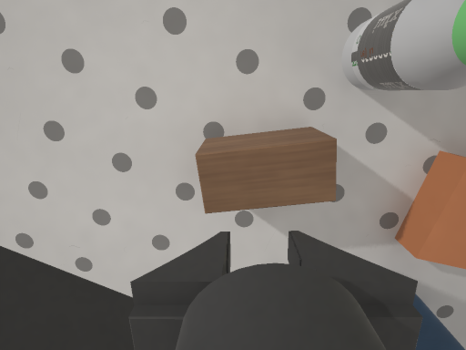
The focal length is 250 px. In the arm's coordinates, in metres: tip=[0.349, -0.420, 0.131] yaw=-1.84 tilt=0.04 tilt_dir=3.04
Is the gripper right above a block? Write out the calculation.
Block: pixel (267, 169)
Where the gripper would land: (252, 200)
Error right in the image ≈ 0.004 m
Error up in the image ≈ 0.042 m
Image right, in the arm's axes = (cos(yaw), sin(yaw)) = (cos(-1.84), sin(-1.84)) = (-0.266, -0.964)
Image up, in the arm's axes = (-sin(yaw), cos(yaw)) = (0.964, -0.266)
Move = error right * image right + error up * image up = 0.004 * (-0.266, -0.964) + 0.042 * (0.964, -0.266) = (0.039, -0.015) m
Goal = tip + move = (0.349, -0.420) + (0.039, -0.015) = (0.388, -0.435) m
Length of the move = sqrt(0.039^2 + (-0.015)^2) = 0.042 m
Lined up (within 0.02 m)? 0.042 >= 0.02, so no
